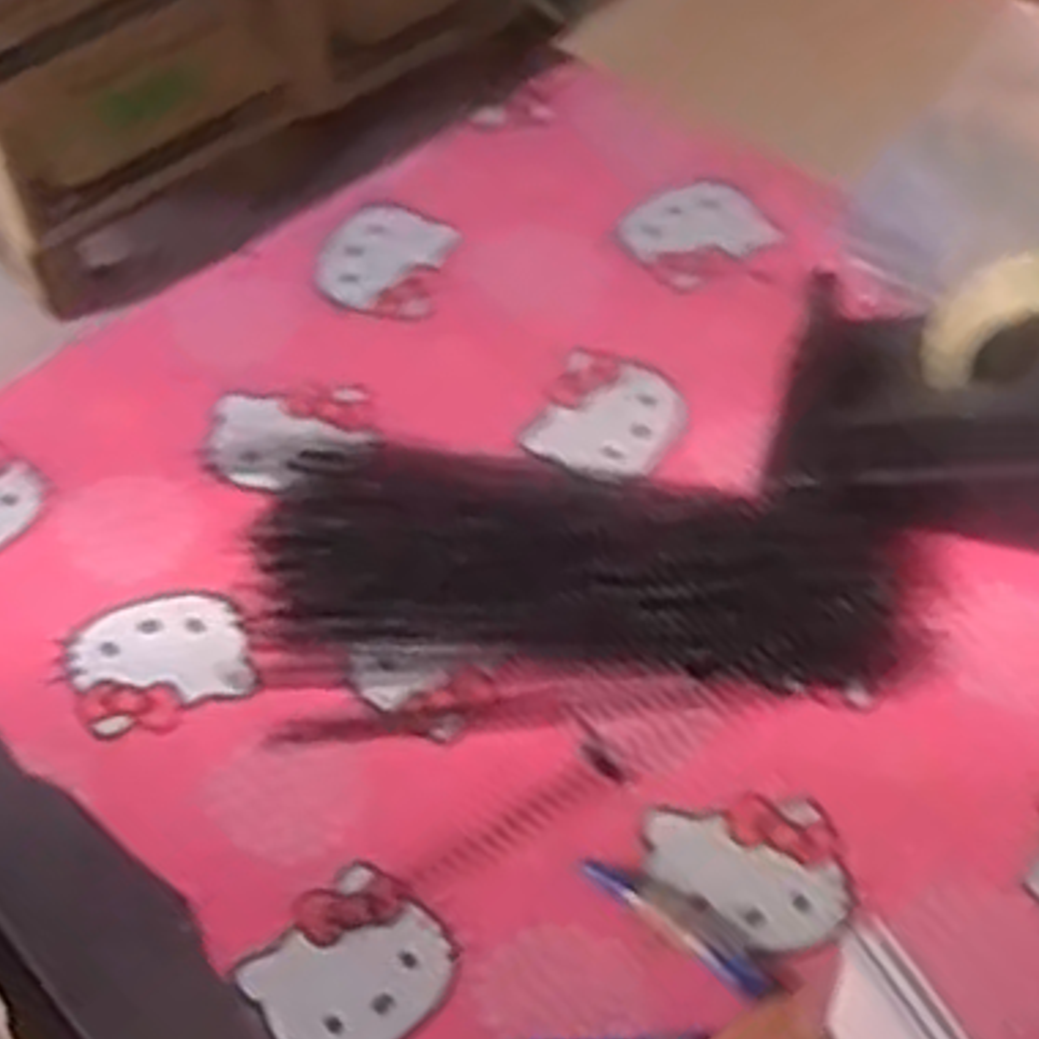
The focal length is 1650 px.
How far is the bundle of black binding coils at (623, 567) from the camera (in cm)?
73.4
